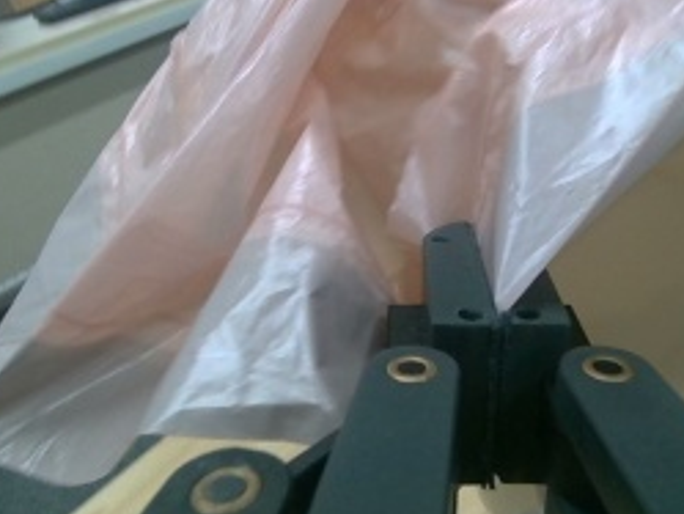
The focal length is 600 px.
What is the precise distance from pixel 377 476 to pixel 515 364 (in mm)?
30

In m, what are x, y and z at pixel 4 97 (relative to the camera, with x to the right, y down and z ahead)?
(-0.659, -0.315, 1.237)

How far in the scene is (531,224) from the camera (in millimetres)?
87

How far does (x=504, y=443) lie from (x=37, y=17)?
168.2cm

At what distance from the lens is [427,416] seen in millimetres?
62

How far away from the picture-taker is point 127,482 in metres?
0.44

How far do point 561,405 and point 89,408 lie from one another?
14.0 cm

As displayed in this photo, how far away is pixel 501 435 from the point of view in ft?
0.26

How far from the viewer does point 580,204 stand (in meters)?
0.08

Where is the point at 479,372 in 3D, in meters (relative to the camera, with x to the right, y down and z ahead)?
(0.018, 0.015, 0.078)

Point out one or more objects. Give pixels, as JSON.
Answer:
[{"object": "pink bag", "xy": [405, 116]}]

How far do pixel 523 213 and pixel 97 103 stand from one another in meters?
1.42

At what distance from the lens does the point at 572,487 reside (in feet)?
0.23

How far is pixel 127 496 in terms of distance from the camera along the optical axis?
43.1 centimetres

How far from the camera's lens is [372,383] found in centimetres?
6.7
